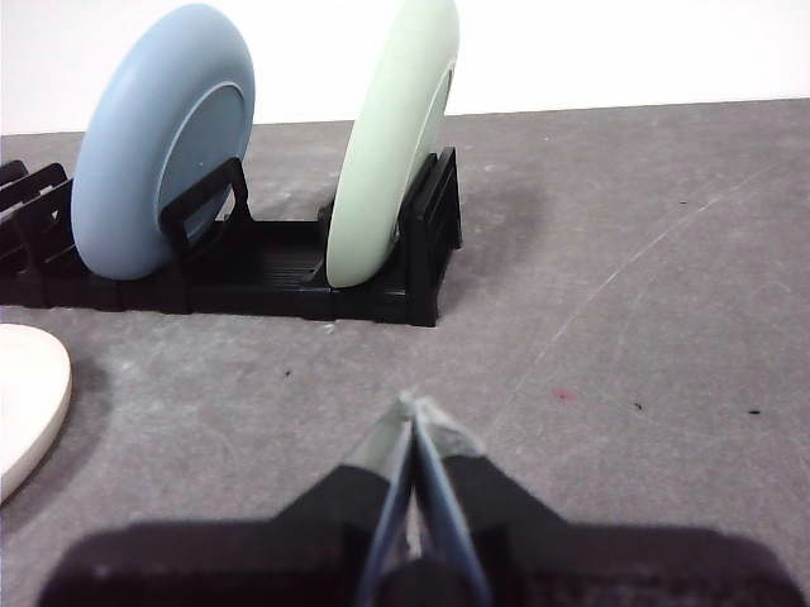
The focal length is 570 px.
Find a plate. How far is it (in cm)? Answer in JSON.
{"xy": [172, 116], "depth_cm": 33.5}
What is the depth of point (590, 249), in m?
0.42
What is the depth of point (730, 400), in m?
0.29
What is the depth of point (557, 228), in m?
0.46
